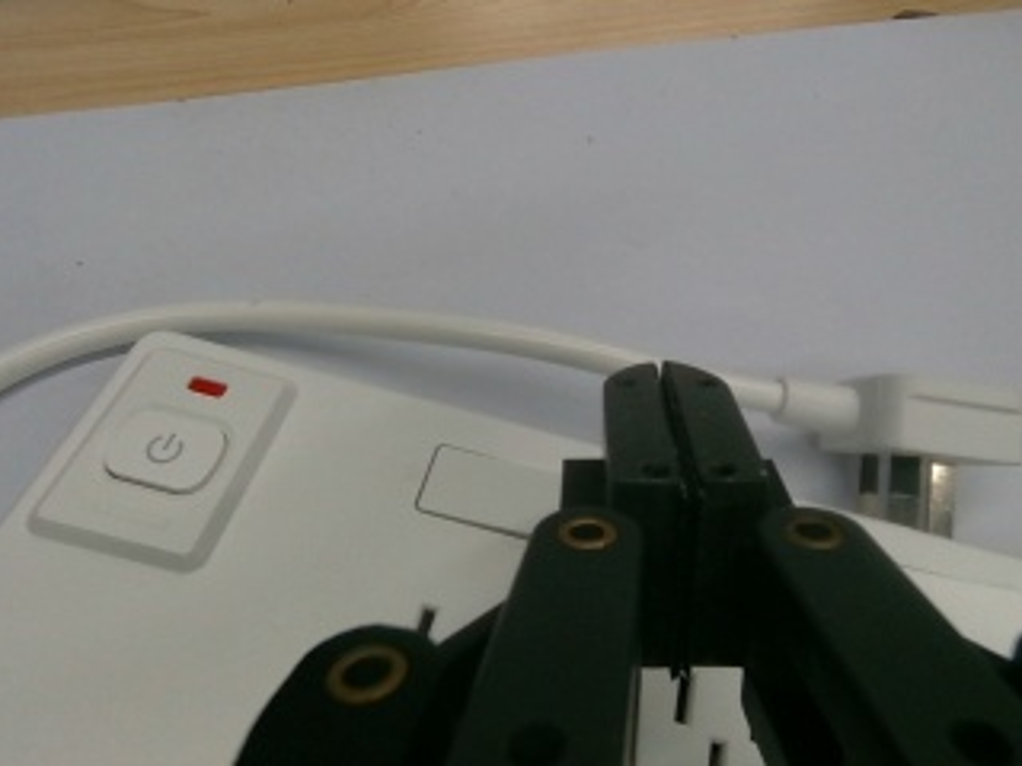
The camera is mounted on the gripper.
- the power button breadth: 2cm
